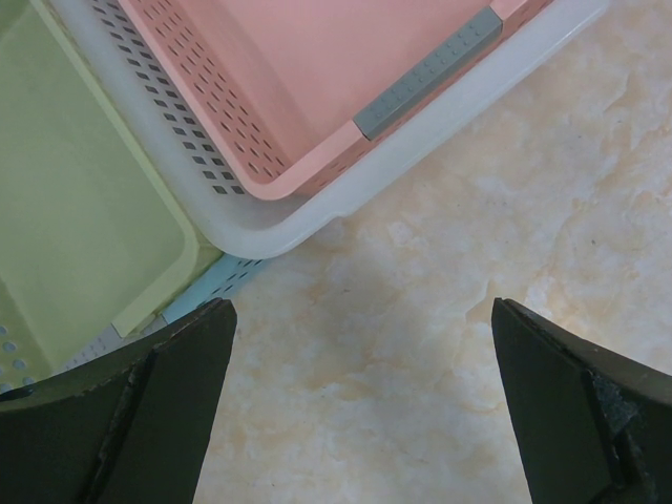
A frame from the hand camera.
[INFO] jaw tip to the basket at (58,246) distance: 12 inches
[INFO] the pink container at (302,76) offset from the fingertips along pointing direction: 9 inches
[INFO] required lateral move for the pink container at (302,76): Left
